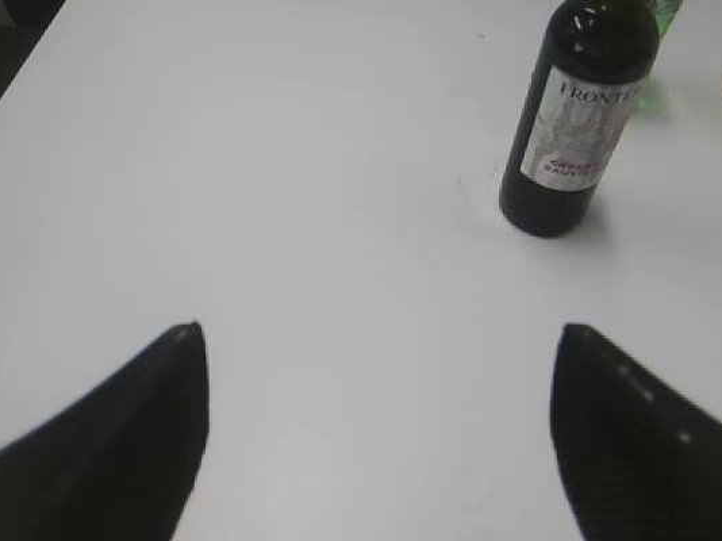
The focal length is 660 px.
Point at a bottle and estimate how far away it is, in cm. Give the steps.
Location: (599, 48)
Edge pixels: (544, 39), (646, 77)
Apparent size = √((646 − 544)² + (77 − 39)²) = 109 px
True size ≈ 5.8 cm
Depth = focal length × true size / apparent size = 660 × 5.8 / 109 = 35.1 cm
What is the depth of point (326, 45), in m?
0.616
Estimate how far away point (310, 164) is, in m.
0.505
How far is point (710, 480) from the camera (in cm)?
7.2
